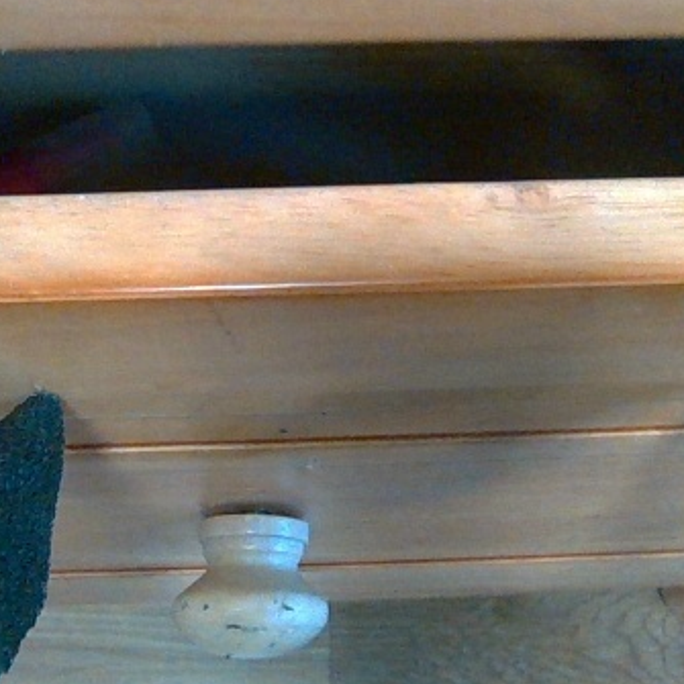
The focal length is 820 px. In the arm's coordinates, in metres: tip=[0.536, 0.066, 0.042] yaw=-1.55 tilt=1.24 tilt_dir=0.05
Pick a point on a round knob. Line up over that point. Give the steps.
Round knob: pixel (254, 584)
Where the gripper would land: (378, 420)
Error right in the image ≈ -0.019 m
Error up in the image ≈ -0.009 m
Image right, in the arm's axes = (cos(yaw), sin(yaw)) = (cos(-1.55), sin(-1.55)) = (0.021, -1.000)
Image up, in the arm's axes = (-sin(yaw), cos(yaw)) = (1.000, 0.021)
Move = error right · image right + error up · image up = -0.019 · (0.021, -1.000) + (-0.009) · (1.000, 0.021) = (-0.009, 0.019) m
Target = tip + move = (0.536, 0.066) + (-0.009, 0.019) = (0.527, 0.085) m
Distance to move = √((-0.009)² + 0.019²) = 0.021 m
Lined up already (within 0.02 m)? 0.021 ≥ 0.02, so no
